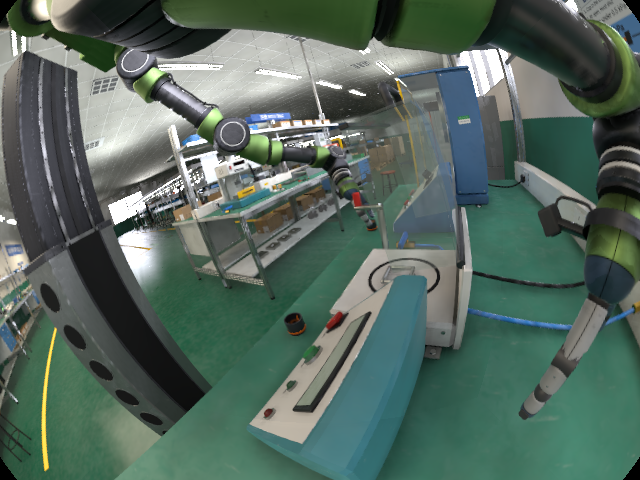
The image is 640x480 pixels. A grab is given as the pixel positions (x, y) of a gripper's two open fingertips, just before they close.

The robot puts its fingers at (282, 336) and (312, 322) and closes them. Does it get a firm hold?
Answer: Yes

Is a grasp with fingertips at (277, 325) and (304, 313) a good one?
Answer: No

